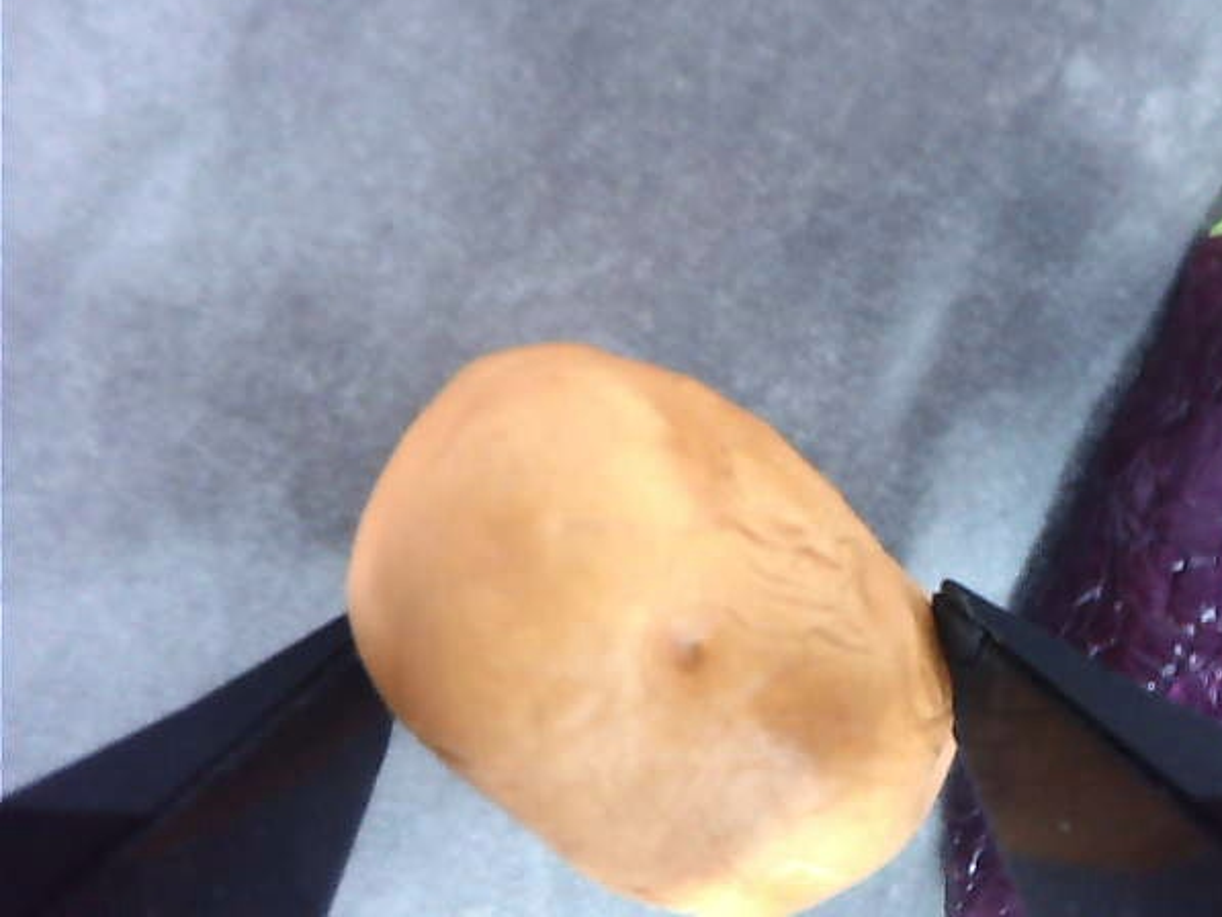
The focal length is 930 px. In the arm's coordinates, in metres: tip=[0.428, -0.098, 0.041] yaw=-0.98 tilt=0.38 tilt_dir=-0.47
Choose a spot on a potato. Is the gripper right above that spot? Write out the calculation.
Potato: pixel (621, 604)
Going straight down, the gripper lands at: (670, 615)
Offset right in the picture ≈ -0.016 m
Offset up in the picture ≈ 0.014 m
Picture right, in the arm's axes = (cos(yaw), sin(yaw)) = (cos(-0.98), sin(-0.98)) = (0.557, -0.830)
Picture up, in the arm's axes = (-sin(yaw), cos(yaw)) = (0.830, 0.557)
Move = offset right × picture right + offset up × picture up = -0.016 × (0.557, -0.830) + 0.014 × (0.830, 0.557) = (0.003, 0.021) m
Target = tip + move = (0.428, -0.098) + (0.003, 0.021) = (0.431, -0.077) m
Length of the move = √(0.003² + 0.021²) = 0.021 m
Lined up (within 0.02 m)? 0.021 ≥ 0.02, so no
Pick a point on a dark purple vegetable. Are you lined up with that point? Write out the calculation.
Dark purple vegetable: pixel (1175, 568)
Going straight down, the gripper lands at: (670, 615)
Offset right in the picture ≈ 0.084 m
Offset up in the picture ≈ -0.001 m
Picture right, in the arm's axes = (cos(yaw), sin(yaw)) = (cos(-0.98), sin(-0.98)) = (0.557, -0.830)
Picture up, in the arm's axes = (-sin(yaw), cos(yaw)) = (0.830, 0.557)
Move = offset right × picture right + offset up × picture up = 0.084 × (0.557, -0.830) + (-0.001) × (0.830, 0.557) = (0.046, -0.070) m
Target = tip + move = (0.428, -0.098) + (0.046, -0.070) = (0.474, -0.168) m
Length of the move = √(0.046² + (-0.070)²) = 0.084 m
Lined up (within 0.02 m)? 0.084 ≥ 0.02, so no
